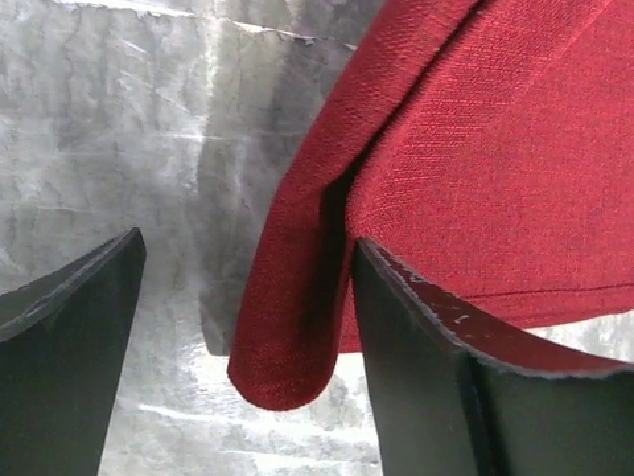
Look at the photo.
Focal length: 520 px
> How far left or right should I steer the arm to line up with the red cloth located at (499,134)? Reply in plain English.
9.6 cm right.
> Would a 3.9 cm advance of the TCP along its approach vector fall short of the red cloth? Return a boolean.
true
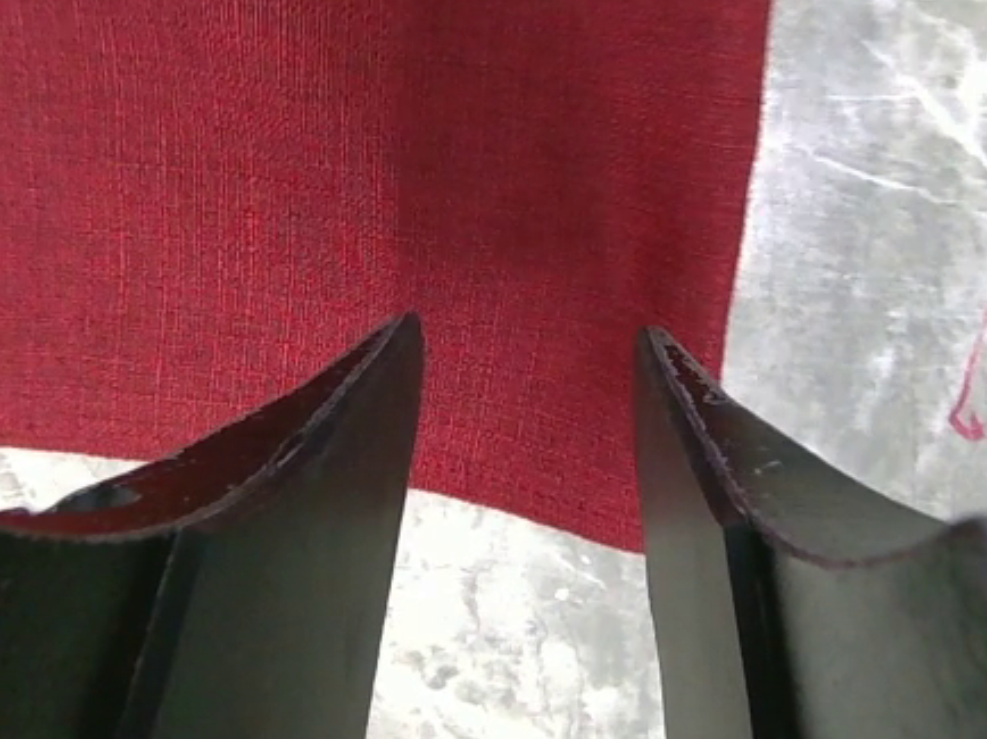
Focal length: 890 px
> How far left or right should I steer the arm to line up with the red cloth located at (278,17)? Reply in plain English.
4.8 cm left.
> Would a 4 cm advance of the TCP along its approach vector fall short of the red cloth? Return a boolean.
true
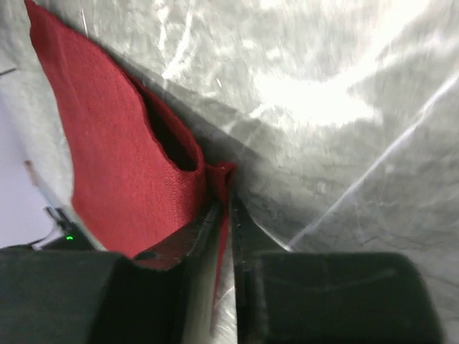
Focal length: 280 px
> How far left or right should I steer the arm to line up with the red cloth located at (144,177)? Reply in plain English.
6.1 cm left.
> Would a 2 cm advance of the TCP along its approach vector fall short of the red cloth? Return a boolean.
true
